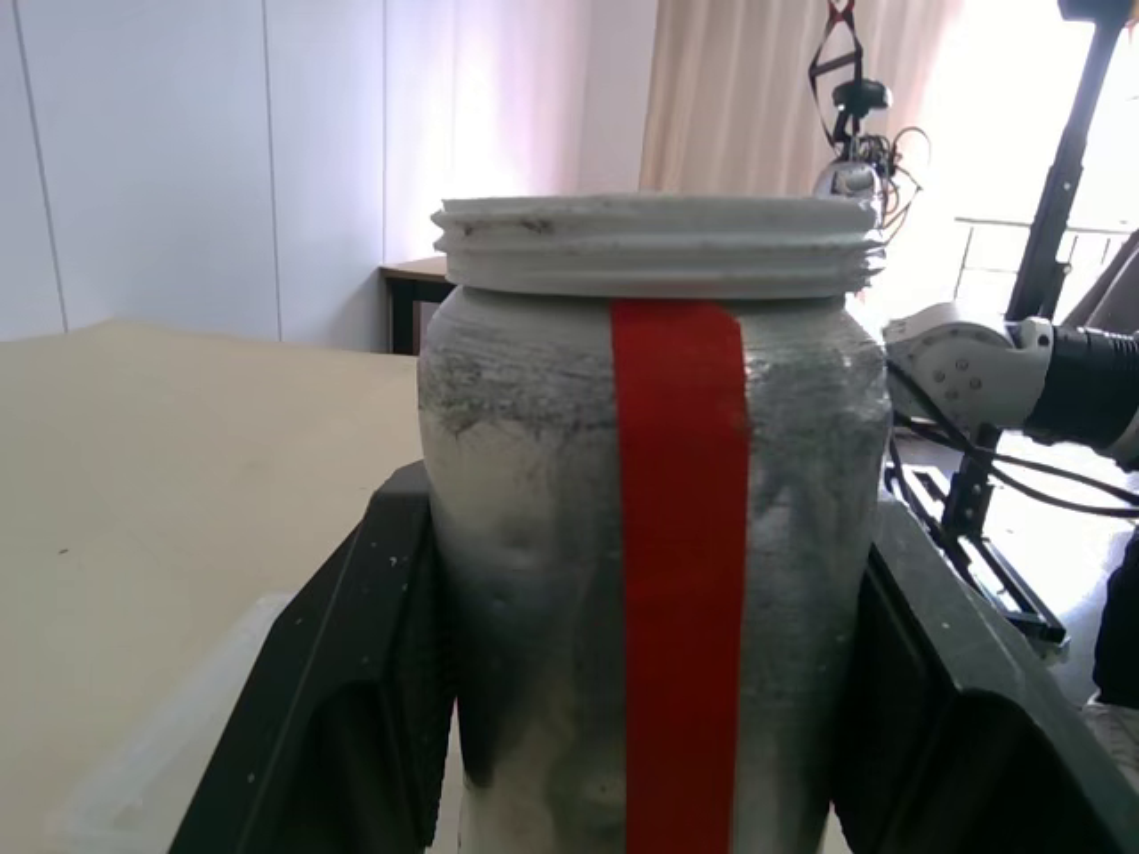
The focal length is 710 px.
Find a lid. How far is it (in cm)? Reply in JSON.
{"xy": [646, 244], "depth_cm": 5.7}
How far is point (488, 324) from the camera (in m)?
0.063
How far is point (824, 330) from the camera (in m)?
0.062
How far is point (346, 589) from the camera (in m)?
0.065
